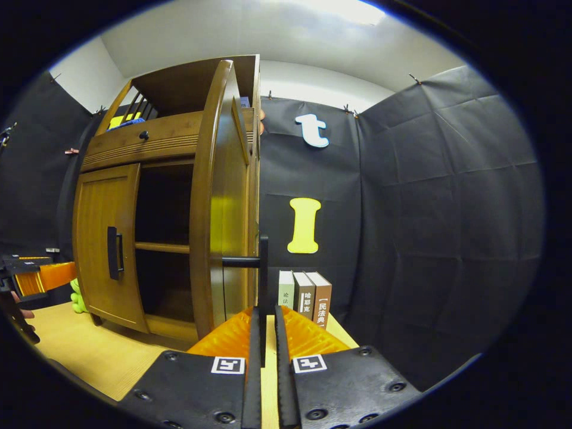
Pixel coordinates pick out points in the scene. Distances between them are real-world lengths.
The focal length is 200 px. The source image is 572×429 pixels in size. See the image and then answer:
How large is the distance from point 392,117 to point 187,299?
1.358 metres

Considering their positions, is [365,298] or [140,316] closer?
[140,316]

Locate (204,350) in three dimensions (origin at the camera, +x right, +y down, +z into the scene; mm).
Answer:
(-39, 79, 67)

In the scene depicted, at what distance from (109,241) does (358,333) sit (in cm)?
117.9

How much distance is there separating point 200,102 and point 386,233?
1.148 m

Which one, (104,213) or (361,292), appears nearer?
(104,213)

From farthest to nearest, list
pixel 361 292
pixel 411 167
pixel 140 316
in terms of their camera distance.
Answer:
pixel 361 292, pixel 411 167, pixel 140 316

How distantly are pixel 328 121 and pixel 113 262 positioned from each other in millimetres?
1253

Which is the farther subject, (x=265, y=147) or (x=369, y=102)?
(x=369, y=102)

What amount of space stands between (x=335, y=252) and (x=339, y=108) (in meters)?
1.068

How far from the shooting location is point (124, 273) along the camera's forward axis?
315 millimetres

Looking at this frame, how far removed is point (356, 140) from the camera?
3.394 ft

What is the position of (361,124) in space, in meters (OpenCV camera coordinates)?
(0.494, -0.641, 1.016)

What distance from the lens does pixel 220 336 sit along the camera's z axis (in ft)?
0.271

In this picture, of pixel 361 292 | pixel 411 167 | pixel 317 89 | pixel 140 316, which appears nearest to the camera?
pixel 140 316

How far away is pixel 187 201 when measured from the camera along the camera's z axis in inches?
25.12

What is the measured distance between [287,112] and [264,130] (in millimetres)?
208

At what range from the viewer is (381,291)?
776 mm

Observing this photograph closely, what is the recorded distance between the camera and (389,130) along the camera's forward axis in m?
0.811

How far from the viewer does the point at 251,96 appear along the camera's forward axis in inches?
27.61

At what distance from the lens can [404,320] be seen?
59.7 cm

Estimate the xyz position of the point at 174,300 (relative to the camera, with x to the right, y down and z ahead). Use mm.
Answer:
(-406, 367, 557)

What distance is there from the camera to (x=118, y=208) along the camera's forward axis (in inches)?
12.86
